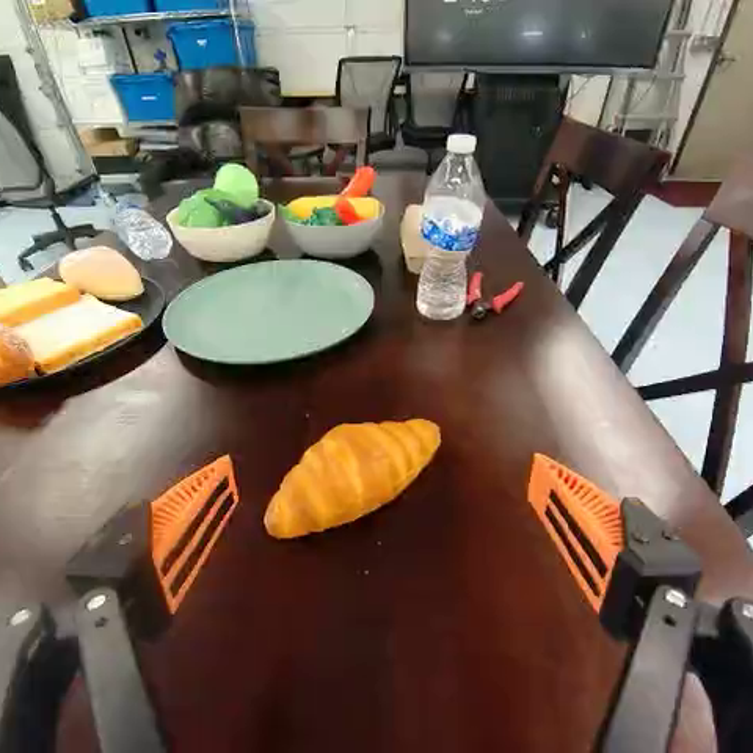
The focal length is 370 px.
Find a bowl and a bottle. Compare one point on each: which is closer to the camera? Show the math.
Bowl: at (232, 242), depth ≈ 55.5 cm
Bottle: at (455, 195), depth ≈ 37.1 cm
Compare the depths: 37.1 < 55.5
Closer: bottle
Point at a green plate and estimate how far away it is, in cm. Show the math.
Position in the image: (267, 312)
Edges: (167, 312), (371, 312)
Size in the image = 371 − 167 = 204 px
Physical size ≈ 24.2 cm
Distance from the camera = focal length × physical size / size in the image = 370 × 24.2 / 204 = 43.9 cm
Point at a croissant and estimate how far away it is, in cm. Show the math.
Position in the image: (361, 463)
Edges: (263, 521), (431, 423)
Size in the image = √((431 − 263)² + (521 − 423)²) = 194 px
Physical size ≈ 13.8 cm
Distance from the camera = focal length × physical size / size in the image = 370 × 13.8 / 194 = 26.3 cm
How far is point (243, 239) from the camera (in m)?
0.559
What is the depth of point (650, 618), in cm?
9.8
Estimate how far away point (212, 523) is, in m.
0.158
